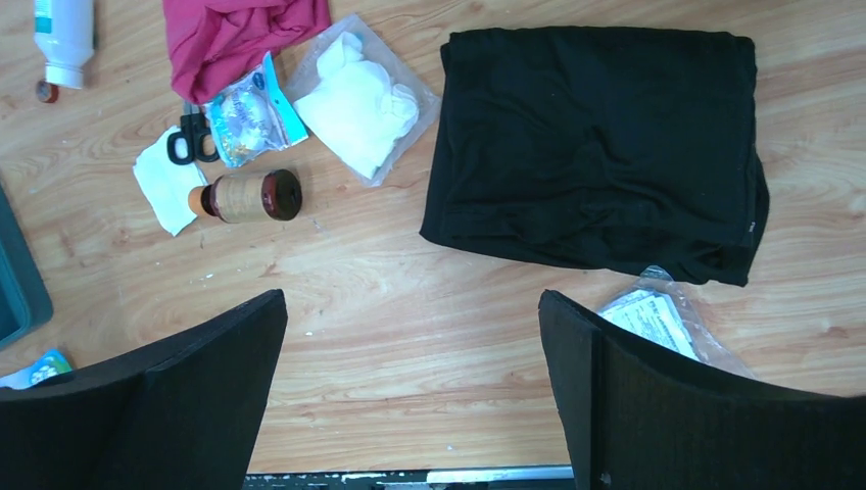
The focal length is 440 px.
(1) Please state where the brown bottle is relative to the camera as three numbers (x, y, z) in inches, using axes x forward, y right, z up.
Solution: [14.3, -5.6, 1.5]
